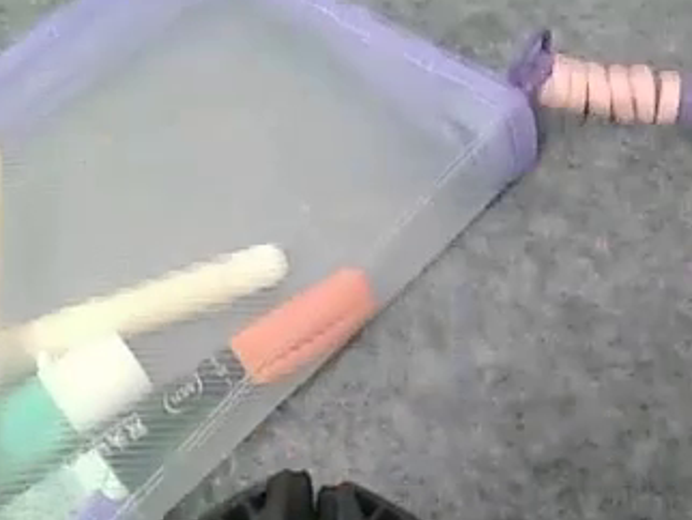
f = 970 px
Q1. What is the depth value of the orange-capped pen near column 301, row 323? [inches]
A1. 10

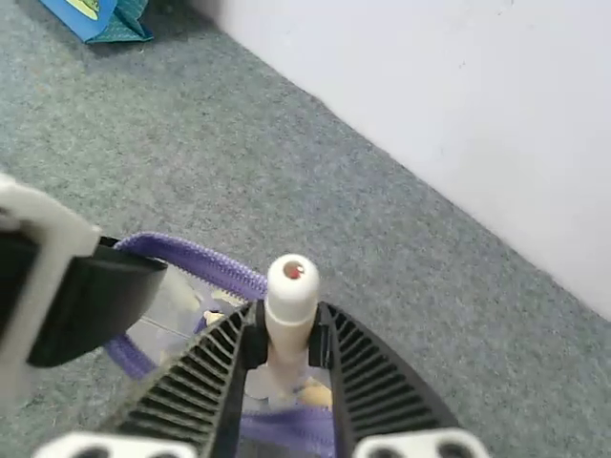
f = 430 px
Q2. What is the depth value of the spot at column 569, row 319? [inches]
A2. 17

